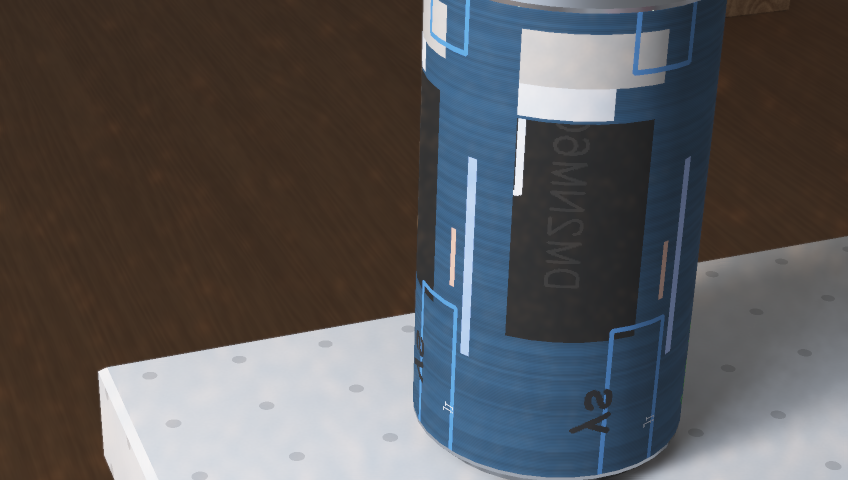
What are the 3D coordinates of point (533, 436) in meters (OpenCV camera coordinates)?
(0.025, 0.045, 0.380)

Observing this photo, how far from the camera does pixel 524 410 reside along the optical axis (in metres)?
0.377

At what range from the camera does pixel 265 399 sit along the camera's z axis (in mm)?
420

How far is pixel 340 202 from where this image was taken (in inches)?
90.75

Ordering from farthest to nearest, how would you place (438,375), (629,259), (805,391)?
(805,391), (438,375), (629,259)

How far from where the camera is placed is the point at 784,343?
45.2 centimetres

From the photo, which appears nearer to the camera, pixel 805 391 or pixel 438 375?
pixel 438 375

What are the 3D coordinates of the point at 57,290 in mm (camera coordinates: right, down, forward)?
(-452, 62, 2059)

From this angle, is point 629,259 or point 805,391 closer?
point 629,259

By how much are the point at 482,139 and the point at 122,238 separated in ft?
6.171

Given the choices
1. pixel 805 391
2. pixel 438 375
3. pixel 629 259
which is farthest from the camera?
pixel 805 391

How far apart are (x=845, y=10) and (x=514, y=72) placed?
2.887 meters

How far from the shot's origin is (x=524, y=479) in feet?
1.269

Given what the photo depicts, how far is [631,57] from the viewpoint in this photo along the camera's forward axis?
13.37 inches

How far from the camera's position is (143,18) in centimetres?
295.9

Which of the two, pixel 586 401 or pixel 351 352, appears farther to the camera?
pixel 351 352

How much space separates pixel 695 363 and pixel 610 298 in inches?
3.36

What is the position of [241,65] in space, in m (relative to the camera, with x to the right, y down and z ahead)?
(-0.302, -0.289, 2.765)

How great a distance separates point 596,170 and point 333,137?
2.168 meters

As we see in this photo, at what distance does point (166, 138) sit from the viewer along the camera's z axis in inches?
97.91

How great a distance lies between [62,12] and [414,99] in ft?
2.401

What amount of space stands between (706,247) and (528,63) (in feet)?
6.245

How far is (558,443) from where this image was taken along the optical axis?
38.0cm
